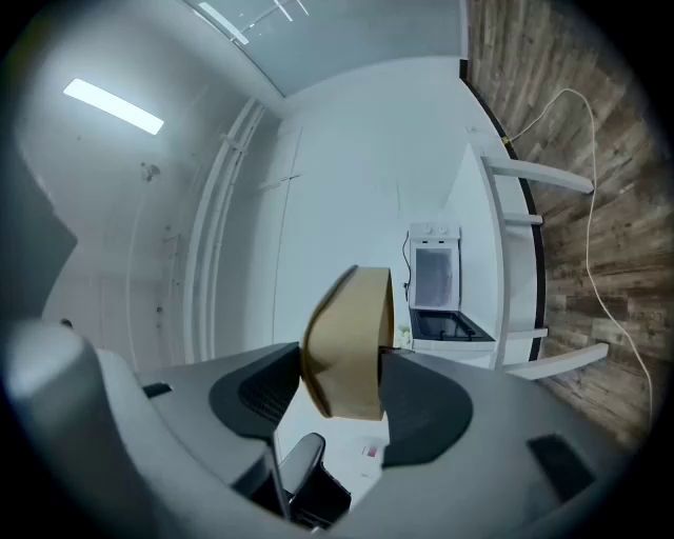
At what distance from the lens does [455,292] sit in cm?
71.4

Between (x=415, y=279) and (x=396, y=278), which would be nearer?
(x=415, y=279)

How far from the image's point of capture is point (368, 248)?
1262mm

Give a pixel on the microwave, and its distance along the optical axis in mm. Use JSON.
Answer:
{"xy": [434, 277], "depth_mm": 774}

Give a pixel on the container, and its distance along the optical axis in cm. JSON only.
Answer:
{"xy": [347, 342], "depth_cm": 8.6}

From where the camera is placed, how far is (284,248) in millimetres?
1634

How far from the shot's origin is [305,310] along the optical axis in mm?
1443

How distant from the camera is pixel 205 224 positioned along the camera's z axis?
1.42 m

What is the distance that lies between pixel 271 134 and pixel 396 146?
229.1 cm

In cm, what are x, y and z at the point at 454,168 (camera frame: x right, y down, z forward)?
(95.4, -81.7, 100.9)

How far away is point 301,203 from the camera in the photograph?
161.6 centimetres

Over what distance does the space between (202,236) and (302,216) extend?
1128mm

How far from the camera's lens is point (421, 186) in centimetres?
112.2

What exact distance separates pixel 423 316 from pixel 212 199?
2.22 metres

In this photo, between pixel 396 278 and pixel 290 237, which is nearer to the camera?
pixel 396 278

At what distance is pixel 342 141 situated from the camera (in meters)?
1.51

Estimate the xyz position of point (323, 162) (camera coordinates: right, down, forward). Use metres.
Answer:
(-0.159, -1.169, 1.568)

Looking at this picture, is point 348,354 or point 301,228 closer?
point 348,354

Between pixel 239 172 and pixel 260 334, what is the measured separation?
2100 mm
